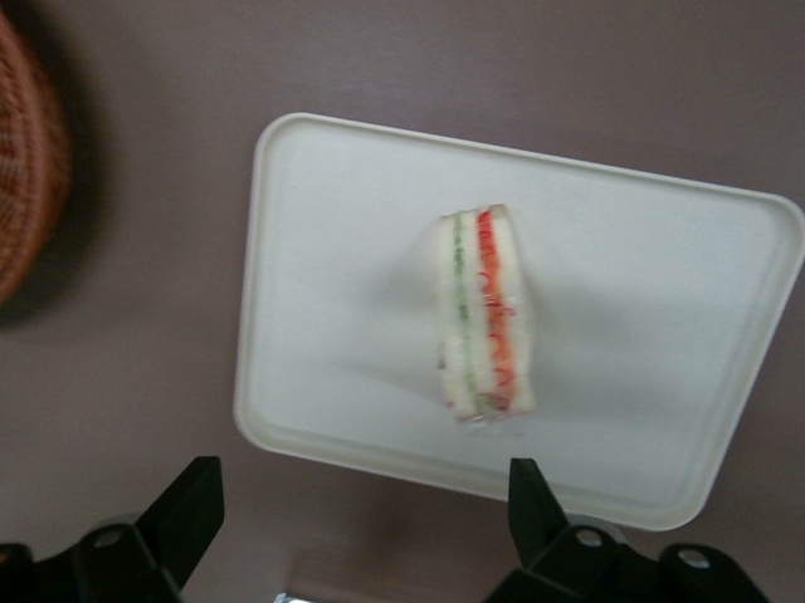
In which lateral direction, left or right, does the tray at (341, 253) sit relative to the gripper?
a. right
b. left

b

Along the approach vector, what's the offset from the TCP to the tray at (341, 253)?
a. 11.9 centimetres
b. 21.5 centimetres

b

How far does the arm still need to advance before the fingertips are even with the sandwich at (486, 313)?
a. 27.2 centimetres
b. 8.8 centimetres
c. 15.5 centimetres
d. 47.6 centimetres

c

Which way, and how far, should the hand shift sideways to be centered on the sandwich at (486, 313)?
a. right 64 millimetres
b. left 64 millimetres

a

